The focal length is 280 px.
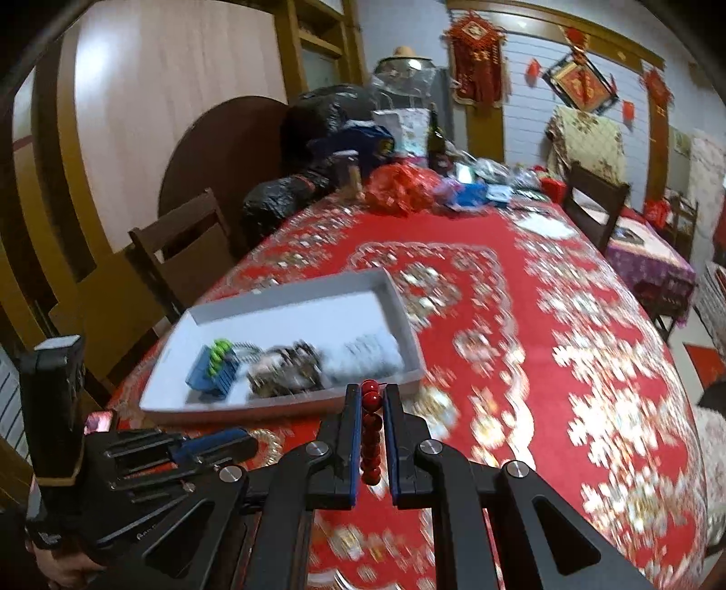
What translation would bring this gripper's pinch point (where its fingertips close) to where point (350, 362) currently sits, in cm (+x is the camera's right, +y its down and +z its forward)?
(-1.5, 0.2, 14.0)

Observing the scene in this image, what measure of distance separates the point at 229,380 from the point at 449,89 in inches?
84.22

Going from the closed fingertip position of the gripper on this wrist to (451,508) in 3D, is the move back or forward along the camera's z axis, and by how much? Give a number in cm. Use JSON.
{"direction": "back", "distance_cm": 7.4}

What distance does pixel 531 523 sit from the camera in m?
0.05

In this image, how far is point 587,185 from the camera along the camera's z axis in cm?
61.6

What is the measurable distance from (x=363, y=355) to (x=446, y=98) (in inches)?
79.75

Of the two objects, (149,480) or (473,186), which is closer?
(149,480)

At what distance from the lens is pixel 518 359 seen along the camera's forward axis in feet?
0.95

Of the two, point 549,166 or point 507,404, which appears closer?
point 507,404

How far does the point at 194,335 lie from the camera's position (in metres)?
0.40

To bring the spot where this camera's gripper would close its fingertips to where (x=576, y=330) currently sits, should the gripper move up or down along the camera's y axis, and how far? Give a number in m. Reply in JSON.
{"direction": "up", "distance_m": 0.026}

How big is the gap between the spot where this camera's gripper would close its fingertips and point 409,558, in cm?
14.5

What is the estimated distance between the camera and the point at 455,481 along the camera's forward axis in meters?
0.06

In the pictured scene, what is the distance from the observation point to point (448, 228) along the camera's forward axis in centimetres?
60.9

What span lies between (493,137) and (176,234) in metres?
2.68

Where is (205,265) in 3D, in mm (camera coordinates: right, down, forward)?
(-569, -205, 869)

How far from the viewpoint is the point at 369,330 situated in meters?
0.36

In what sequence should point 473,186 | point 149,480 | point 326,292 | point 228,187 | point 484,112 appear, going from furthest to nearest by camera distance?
point 484,112 → point 228,187 → point 473,186 → point 326,292 → point 149,480

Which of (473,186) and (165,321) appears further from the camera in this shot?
(165,321)

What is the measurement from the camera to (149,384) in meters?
0.28

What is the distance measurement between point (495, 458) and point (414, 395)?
10.3cm

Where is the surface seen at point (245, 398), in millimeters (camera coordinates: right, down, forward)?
(-138, 87, 294)

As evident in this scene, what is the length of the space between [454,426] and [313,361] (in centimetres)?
15.3

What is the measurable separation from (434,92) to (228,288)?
1915 millimetres

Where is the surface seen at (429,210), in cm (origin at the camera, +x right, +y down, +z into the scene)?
(17.8, -31.1, 72.2)

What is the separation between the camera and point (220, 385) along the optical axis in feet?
0.93

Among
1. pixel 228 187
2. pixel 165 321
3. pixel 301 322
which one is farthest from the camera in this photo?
pixel 228 187
